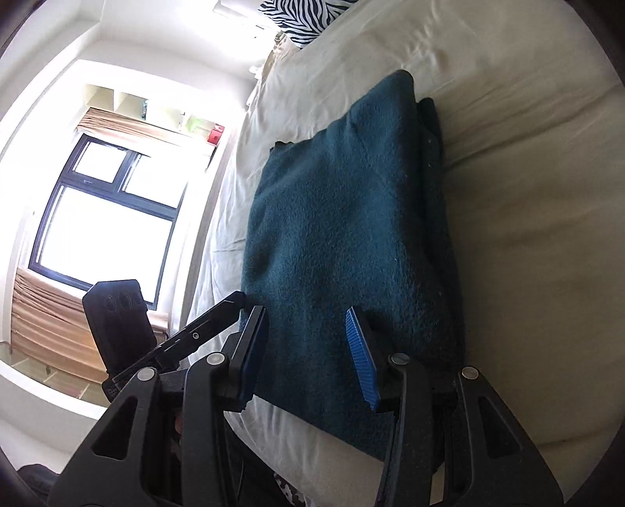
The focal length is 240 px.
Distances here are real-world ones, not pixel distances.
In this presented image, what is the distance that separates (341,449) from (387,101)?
26.8cm

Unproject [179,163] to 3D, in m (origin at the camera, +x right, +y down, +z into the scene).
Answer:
(-1.447, -0.996, 2.364)

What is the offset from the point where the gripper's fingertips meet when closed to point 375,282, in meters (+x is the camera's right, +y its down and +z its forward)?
(0.040, -0.017, 0.010)

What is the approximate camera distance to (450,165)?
0.460 ft

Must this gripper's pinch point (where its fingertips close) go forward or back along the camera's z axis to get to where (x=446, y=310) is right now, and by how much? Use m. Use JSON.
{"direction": "back", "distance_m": 0.025}

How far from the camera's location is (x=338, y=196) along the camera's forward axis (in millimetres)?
182

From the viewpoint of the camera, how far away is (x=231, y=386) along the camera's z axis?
0.226 ft

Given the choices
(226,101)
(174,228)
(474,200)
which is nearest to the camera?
(474,200)

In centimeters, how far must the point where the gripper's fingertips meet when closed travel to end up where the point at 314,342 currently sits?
5.3

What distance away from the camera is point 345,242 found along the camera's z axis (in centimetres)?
16.4

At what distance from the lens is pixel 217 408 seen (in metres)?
0.057

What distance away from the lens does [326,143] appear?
225mm

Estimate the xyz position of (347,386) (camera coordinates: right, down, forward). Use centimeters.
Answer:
(2.6, 8.6, 13.4)

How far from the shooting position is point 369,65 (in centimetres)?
26.5

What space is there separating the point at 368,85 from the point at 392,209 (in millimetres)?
231

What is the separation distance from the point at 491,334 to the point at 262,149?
0.567m

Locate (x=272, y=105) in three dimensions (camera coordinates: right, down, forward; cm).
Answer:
(-10.0, -43.7, 62.2)

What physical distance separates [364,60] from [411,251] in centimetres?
34.0

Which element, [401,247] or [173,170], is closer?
[401,247]

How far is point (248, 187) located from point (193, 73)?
6.802 ft

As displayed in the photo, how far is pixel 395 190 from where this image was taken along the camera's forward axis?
0.441 ft

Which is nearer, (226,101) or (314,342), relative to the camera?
(314,342)

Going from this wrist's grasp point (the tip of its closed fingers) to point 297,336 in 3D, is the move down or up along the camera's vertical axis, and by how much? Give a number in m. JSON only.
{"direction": "down", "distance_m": 0.032}

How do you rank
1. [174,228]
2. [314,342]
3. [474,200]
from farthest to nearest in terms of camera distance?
[174,228]
[314,342]
[474,200]

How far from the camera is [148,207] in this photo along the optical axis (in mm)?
2229

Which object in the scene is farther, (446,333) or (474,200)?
(474,200)

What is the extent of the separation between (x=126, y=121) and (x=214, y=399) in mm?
3096
